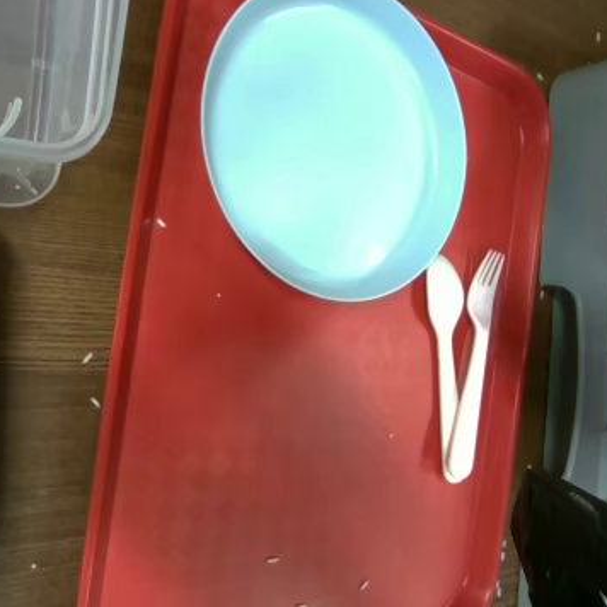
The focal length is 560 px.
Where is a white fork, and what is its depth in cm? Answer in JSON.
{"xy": [485, 282], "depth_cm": 38.8}
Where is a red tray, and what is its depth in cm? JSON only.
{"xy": [270, 459], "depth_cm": 32.1}
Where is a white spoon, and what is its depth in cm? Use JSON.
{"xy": [444, 282], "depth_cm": 36.9}
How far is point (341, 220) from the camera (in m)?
0.34
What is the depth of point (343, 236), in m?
0.34
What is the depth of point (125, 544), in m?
0.28
